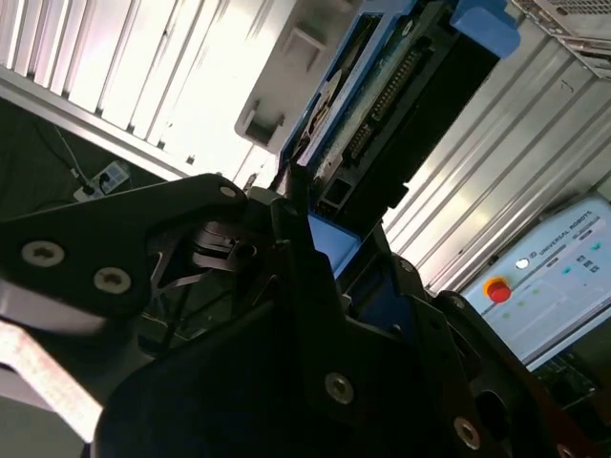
Question: So how far is the connector at (387, 95) from the green circuit board at (368, 72)?
Answer: ~2.4 centimeters.

Question: How much extra depth does point (539, 121) have over the green circuit board at (368, 72)?
Answer: ~32.9 centimeters.

Question: Tell me the distance between point (163, 232) and point (539, 121).
Answer: ~51.4 centimeters.

